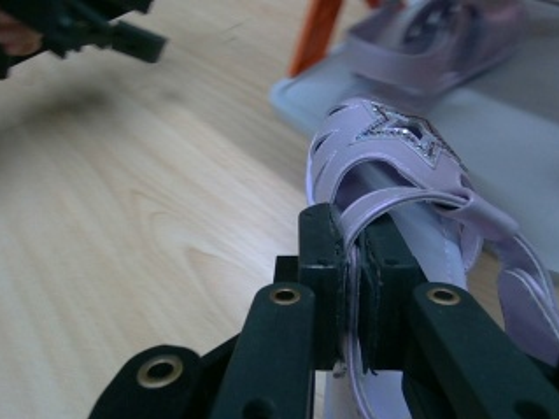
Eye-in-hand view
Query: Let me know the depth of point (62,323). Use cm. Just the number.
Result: 21.8
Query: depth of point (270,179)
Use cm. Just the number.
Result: 25.5
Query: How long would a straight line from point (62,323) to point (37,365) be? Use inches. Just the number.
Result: 0.9
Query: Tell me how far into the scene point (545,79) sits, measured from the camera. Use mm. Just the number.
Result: 255
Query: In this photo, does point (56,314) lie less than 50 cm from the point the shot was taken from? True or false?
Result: true
